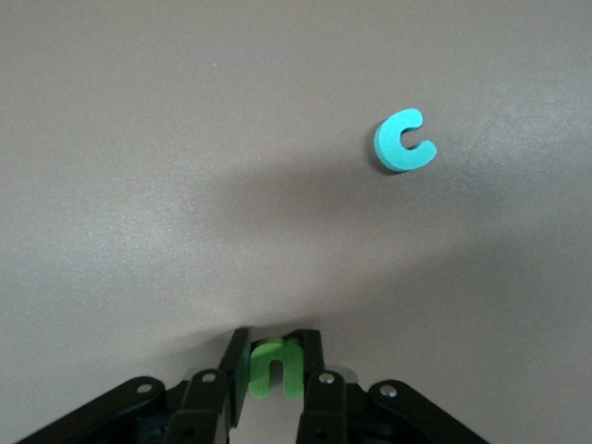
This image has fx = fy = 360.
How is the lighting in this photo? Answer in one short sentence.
The lighting is dim and uneven, with soft shadows across the surface.
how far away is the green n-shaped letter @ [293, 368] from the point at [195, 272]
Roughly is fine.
The segment joining the point at [195, 272] and the green n-shaped letter @ [293, 368] has a length of 6 cm.
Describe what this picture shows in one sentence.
A black gripper holds a green n-shaped letter at the bottom of the view, while a light blue letter c lies on a plain grey surface.
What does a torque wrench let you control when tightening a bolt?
How tightly it is turned
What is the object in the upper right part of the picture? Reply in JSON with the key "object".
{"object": "light blue letter c"}
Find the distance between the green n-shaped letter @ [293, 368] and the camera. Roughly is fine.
The range from the camera to the green n-shaped letter @ [293, 368] is 15 cm.
